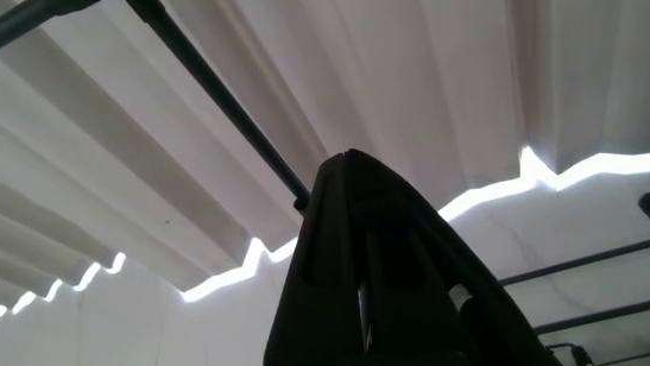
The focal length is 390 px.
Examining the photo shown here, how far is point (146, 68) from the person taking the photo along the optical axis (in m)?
0.827

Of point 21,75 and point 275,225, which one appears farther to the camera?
point 275,225

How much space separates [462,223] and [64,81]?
1149 millimetres

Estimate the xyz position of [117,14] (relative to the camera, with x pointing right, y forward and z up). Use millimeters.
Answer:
(-404, 731, 327)

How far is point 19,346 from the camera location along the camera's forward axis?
1.714m

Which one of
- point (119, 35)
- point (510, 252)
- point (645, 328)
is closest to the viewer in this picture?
point (119, 35)

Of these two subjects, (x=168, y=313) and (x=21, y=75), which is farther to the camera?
(x=168, y=313)

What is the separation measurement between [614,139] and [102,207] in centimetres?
147.6

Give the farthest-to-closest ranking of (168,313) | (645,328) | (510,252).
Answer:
(168,313) > (510,252) > (645,328)

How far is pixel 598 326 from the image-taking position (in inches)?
38.70

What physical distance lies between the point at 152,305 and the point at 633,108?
172.6cm

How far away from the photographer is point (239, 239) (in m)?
1.380

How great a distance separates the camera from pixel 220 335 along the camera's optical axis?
4.470 ft

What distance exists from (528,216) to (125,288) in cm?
159.0

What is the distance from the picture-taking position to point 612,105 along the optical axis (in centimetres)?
100.1

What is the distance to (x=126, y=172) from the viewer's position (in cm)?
102.1

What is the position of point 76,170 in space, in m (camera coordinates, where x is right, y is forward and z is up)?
(-0.646, 0.982, 0.033)

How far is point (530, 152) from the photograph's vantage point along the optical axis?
1.164 m

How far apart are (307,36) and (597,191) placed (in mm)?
957

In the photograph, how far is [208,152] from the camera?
1.040m

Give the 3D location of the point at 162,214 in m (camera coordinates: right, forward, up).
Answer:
(-0.498, 1.170, -0.096)

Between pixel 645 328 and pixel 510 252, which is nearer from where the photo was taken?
pixel 645 328

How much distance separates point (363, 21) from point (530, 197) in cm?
79.2
